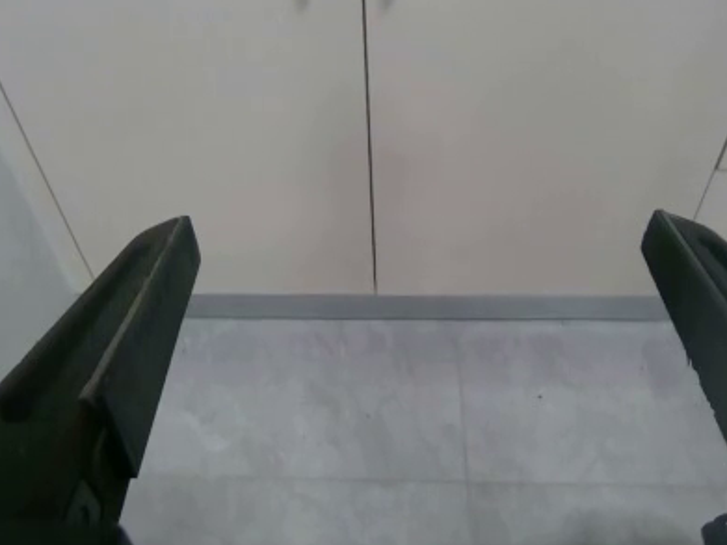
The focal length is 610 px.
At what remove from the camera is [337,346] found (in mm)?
979

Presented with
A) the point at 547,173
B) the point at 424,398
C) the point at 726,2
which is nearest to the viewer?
the point at 726,2

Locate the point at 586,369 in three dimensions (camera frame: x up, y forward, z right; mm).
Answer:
(-150, 934, 350)

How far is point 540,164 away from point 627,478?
1.480ft

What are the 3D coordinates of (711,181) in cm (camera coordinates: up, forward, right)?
(11.5, 73.7, 43.7)

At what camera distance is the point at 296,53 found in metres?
0.63

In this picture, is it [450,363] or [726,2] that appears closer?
[726,2]

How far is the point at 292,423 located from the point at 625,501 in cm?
47.3

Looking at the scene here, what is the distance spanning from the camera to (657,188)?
0.75 m

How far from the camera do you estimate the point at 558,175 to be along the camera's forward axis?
0.74 m

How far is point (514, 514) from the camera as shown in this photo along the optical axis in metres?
0.80

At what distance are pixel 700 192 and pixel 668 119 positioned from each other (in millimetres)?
130

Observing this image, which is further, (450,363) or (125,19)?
(450,363)

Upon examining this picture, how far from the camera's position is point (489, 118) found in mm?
681

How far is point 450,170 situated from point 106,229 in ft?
1.52

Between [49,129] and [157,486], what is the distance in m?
0.49

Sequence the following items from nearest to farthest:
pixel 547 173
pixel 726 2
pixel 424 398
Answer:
pixel 726 2
pixel 547 173
pixel 424 398

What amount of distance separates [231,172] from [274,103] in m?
0.11

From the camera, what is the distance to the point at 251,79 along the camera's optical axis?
0.65 m

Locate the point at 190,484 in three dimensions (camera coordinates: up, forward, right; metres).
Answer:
(-0.291, 0.841, -0.236)

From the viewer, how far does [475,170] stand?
2.406ft

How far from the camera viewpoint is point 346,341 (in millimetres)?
986

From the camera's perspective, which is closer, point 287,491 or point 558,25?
point 558,25
